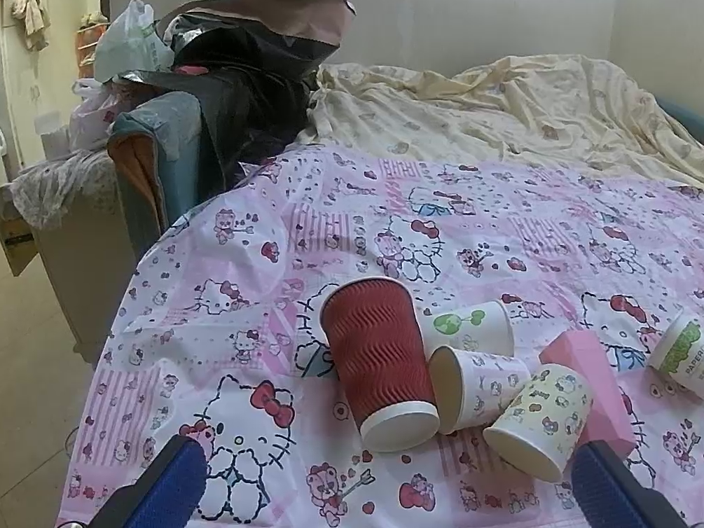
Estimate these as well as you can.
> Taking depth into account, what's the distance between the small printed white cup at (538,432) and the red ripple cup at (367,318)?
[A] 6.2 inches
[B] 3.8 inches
[A]
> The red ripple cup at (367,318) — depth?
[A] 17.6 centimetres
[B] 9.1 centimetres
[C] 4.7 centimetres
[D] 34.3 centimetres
[D]
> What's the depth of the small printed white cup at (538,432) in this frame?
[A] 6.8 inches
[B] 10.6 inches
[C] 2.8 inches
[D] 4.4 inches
[B]
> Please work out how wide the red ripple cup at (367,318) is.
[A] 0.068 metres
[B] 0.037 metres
[A]
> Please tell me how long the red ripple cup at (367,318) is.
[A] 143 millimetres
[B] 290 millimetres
[A]
